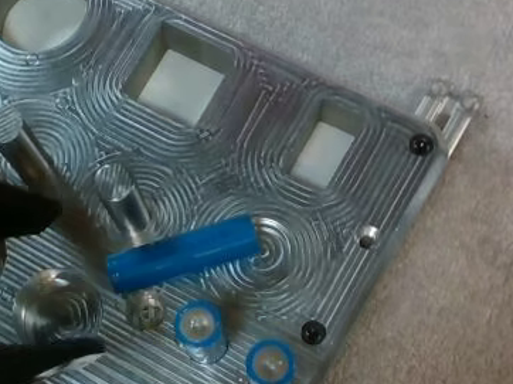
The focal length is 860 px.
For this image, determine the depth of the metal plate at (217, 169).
386 mm
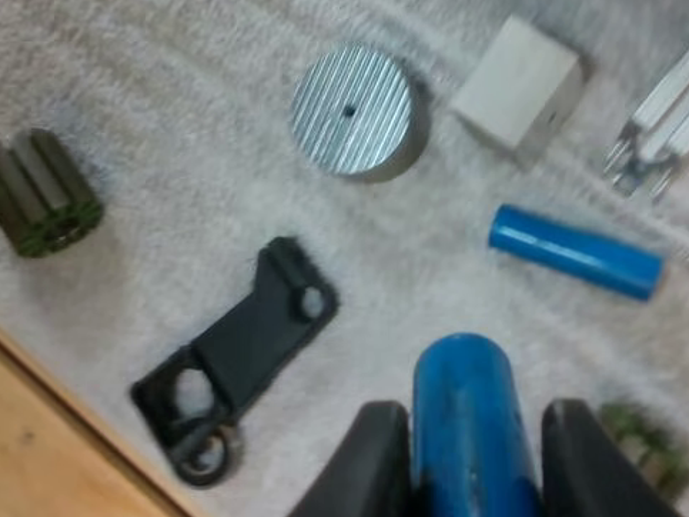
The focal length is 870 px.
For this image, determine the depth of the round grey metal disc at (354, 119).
335 mm
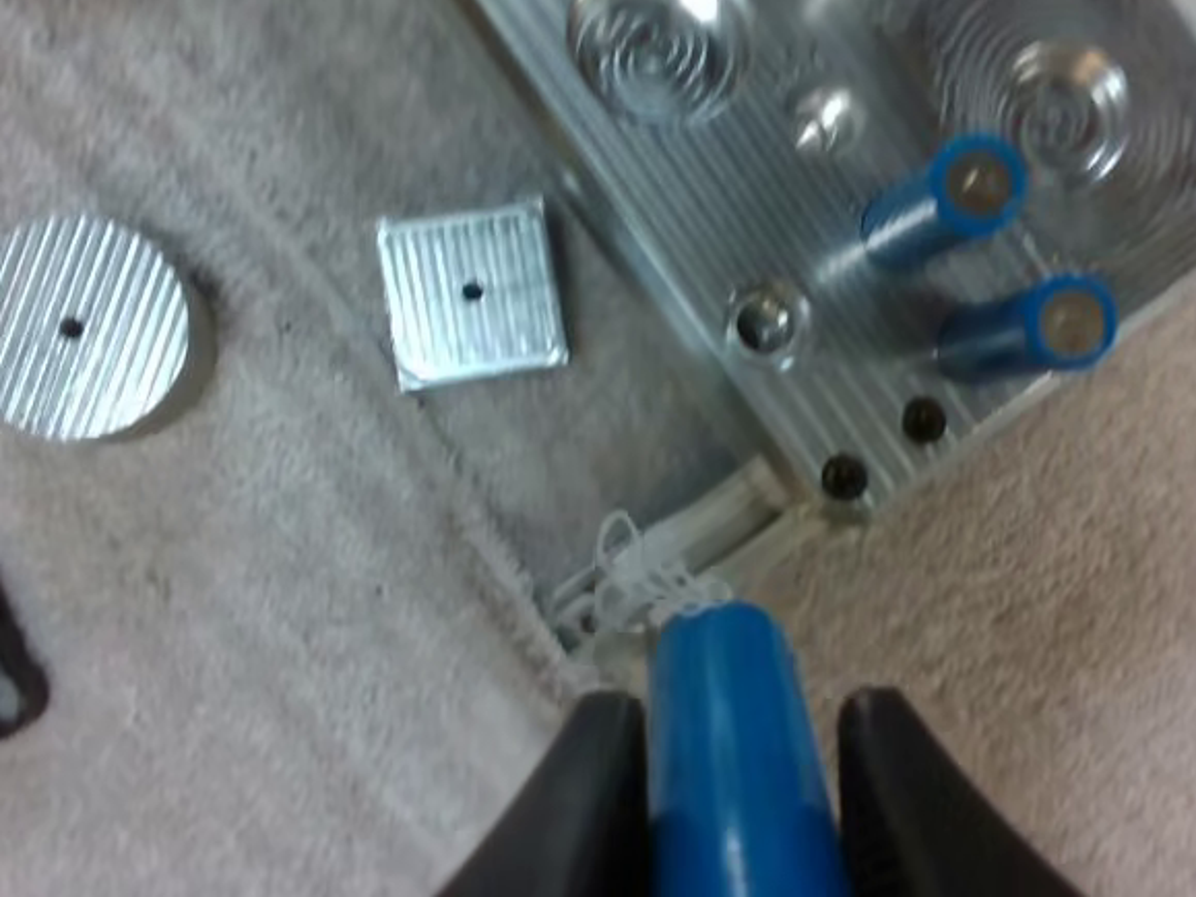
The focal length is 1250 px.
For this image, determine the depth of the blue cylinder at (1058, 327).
234 mm
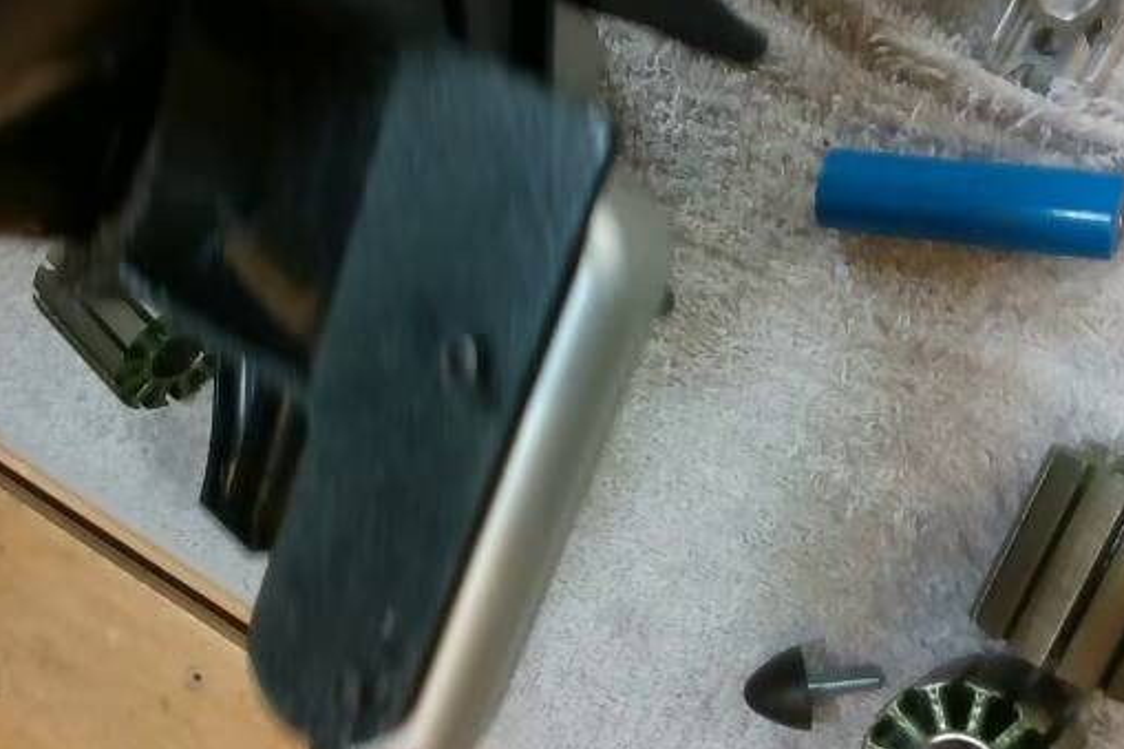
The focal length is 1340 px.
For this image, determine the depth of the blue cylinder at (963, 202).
292 mm
